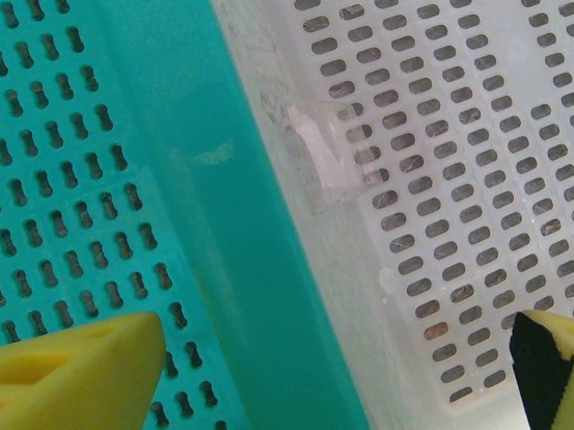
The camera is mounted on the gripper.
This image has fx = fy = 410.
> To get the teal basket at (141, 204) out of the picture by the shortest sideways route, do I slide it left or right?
left
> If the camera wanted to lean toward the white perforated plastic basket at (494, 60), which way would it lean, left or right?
right
